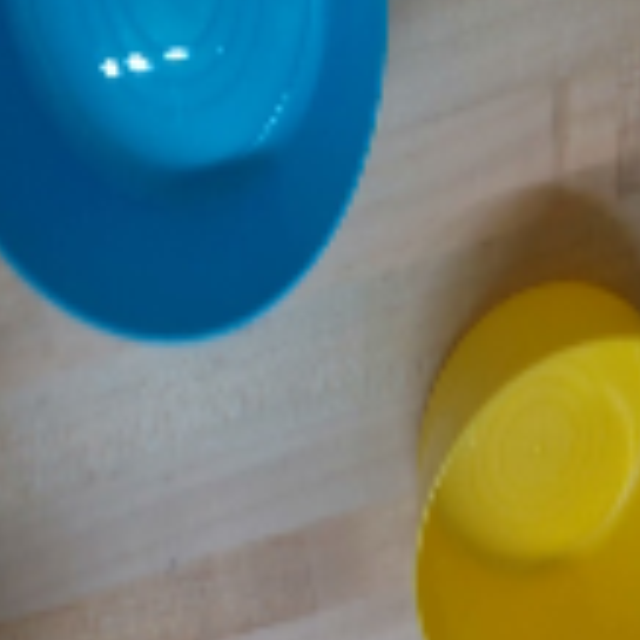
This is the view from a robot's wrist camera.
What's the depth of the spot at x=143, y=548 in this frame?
~302 millimetres
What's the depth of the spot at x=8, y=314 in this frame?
~260 millimetres
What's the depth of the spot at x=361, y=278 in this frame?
~265 millimetres
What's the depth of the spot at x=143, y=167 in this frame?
~239 millimetres
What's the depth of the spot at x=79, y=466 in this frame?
~286 millimetres
